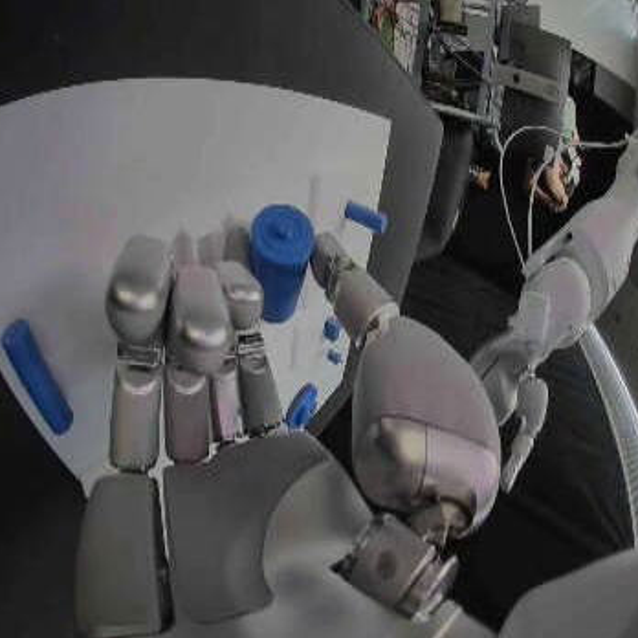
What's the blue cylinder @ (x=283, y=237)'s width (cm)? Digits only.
3.3
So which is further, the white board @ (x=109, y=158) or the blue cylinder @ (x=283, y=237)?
blue cylinder
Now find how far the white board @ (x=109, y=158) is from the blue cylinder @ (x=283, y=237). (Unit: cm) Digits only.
9.6
